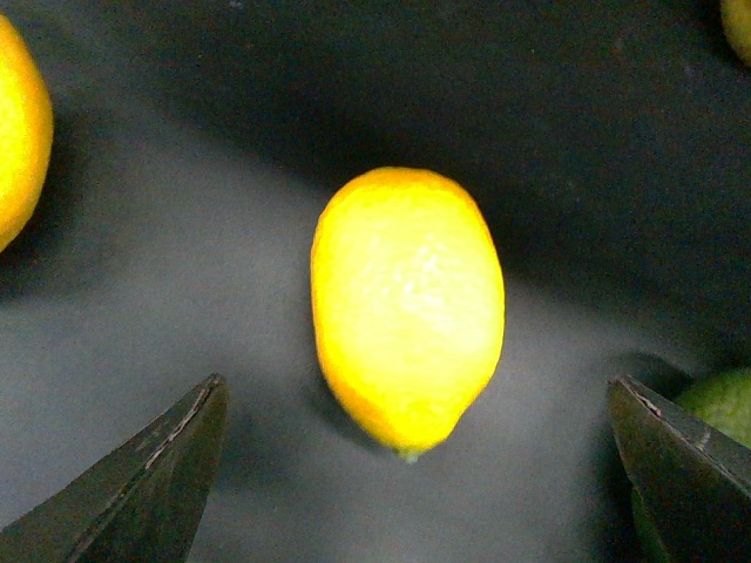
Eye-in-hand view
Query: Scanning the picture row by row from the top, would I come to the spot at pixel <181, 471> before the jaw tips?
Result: no
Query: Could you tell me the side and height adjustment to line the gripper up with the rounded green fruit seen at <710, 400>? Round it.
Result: 4 inches to the right, then 2 inches down
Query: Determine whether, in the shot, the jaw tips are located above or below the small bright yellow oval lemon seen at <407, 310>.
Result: below
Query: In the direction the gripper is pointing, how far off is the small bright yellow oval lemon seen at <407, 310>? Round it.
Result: 1 inch
